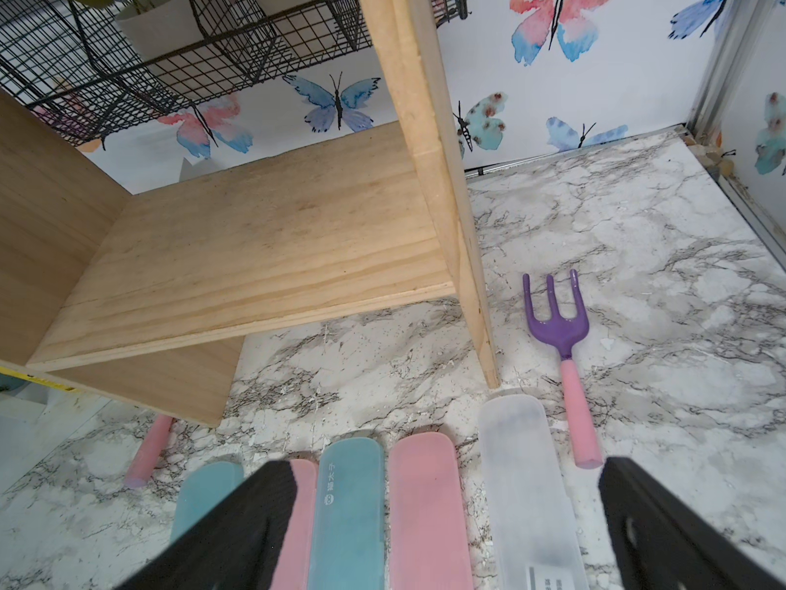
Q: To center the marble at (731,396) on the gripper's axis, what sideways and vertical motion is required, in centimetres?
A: Right: 29.1 cm; down: 14.9 cm.
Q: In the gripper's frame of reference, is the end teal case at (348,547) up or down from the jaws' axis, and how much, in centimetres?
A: Down: 28.0 cm.
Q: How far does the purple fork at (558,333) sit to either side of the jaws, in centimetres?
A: Right: 14.0 cm.
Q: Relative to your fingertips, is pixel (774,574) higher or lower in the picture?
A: Lower.
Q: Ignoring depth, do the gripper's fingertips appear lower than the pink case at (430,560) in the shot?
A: No.
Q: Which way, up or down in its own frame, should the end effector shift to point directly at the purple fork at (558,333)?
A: Down.
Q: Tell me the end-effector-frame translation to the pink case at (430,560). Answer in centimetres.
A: Left: 1.3 cm; down: 26.6 cm; forward: 11.4 cm.
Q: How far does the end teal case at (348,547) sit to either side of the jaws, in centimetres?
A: Left: 9.7 cm.
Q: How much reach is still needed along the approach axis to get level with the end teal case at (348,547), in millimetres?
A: Approx. 131 mm.
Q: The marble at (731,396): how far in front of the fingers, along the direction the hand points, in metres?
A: Approx. 0.196 m.
